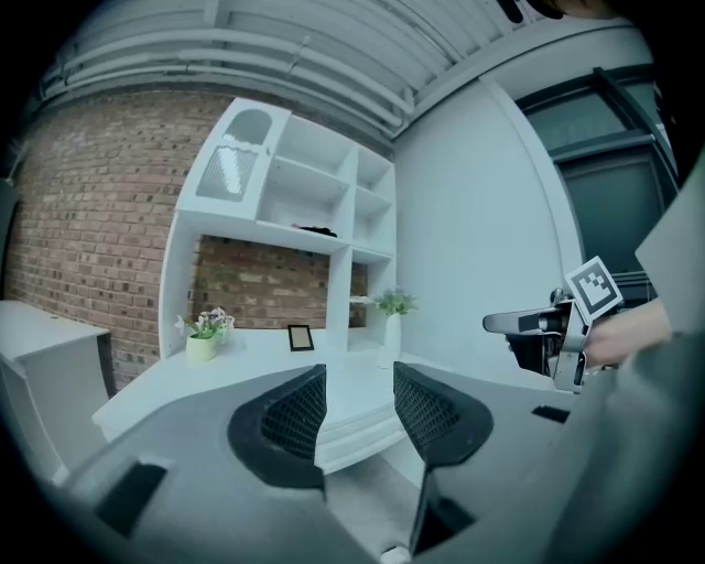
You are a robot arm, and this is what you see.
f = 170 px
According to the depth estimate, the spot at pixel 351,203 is 76 cm from the camera.
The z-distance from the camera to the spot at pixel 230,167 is 47 cm.
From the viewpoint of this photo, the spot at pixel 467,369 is 75 cm away.
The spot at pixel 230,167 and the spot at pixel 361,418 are 90 cm apart.
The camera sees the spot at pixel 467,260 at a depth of 83 cm.
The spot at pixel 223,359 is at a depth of 47 cm.
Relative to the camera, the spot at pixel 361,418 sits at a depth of 31 cm.
